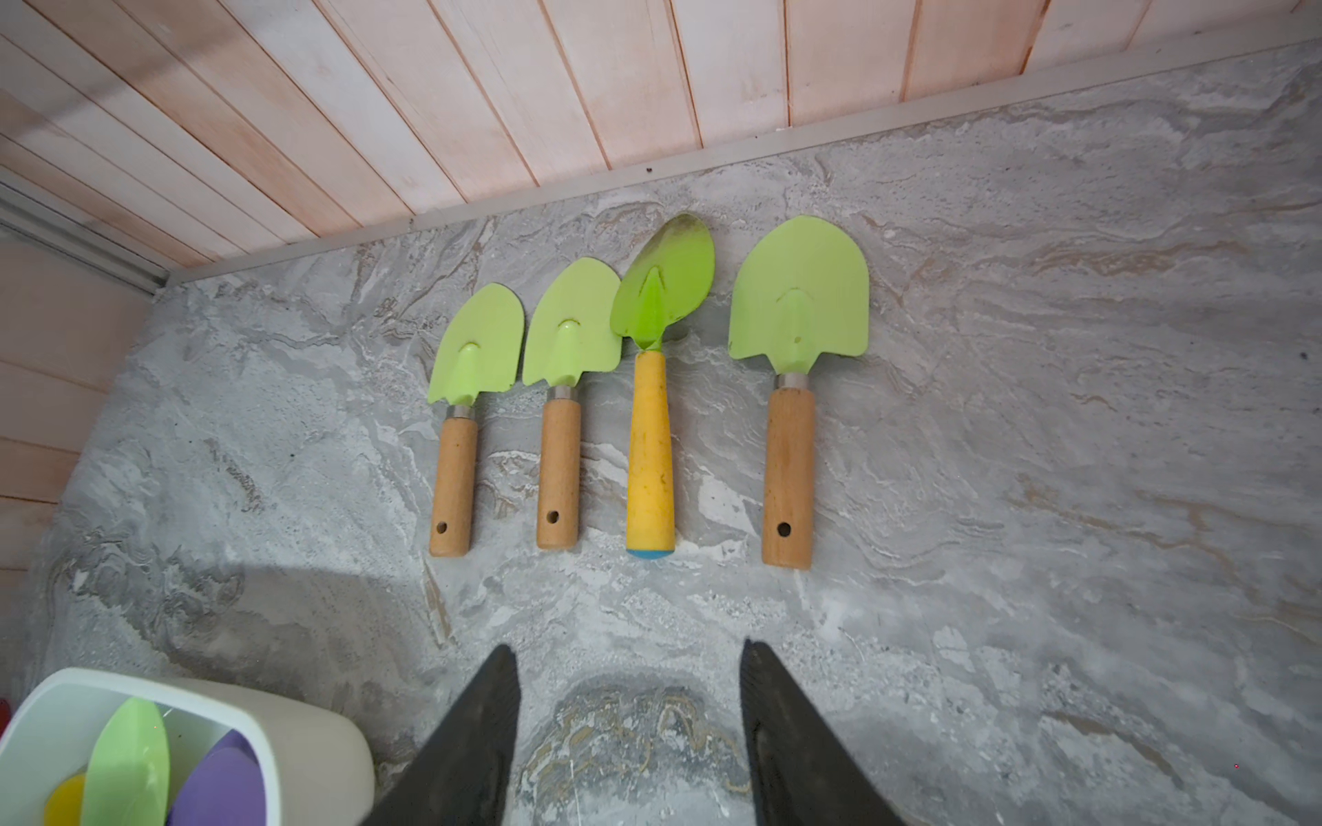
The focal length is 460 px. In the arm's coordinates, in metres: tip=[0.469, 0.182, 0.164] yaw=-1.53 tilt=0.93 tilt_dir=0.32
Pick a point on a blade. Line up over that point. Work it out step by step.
Blade: at (475, 368)
Going straight down, the gripper lands at: (744, 644)
Error right in the image ≈ -0.162 m
Error up in the image ≈ 0.156 m
Image right, in the arm's axes = (cos(yaw), sin(yaw)) = (cos(-1.53), sin(-1.53)) = (0.041, -0.999)
Image up, in the arm's axes = (-sin(yaw), cos(yaw)) = (0.999, 0.041)
Move = error right × image right + error up × image up = -0.162 × (0.041, -0.999) + 0.156 × (0.999, 0.041) = (0.149, 0.168) m
Target = tip + move = (0.469, 0.182) + (0.149, 0.168) = (0.618, 0.350) m
Length of the move = √(0.149² + 0.168²) = 0.225 m
Lined up to begin with (within 0.02 m)? 0.225 ≥ 0.02, so no
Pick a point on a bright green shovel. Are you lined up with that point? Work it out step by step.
Bright green shovel: at (801, 285)
Going straight down, the gripper lands at: (744, 644)
Error right in the image ≈ 0.049 m
Error up in the image ≈ 0.168 m
Image right, in the arm's axes = (cos(yaw), sin(yaw)) = (cos(-1.53), sin(-1.53)) = (0.041, -0.999)
Image up, in the arm's axes = (-sin(yaw), cos(yaw)) = (0.999, 0.041)
Move = error right × image right + error up × image up = 0.049 × (0.041, -0.999) + 0.168 × (0.999, 0.041) = (0.170, -0.042) m
Target = tip + move = (0.469, 0.182) + (0.170, -0.042) = (0.639, 0.140) m
Length of the move = √(0.170² + (-0.042)²) = 0.175 m
Lined up (within 0.02 m)? 0.175 ≥ 0.02, so no
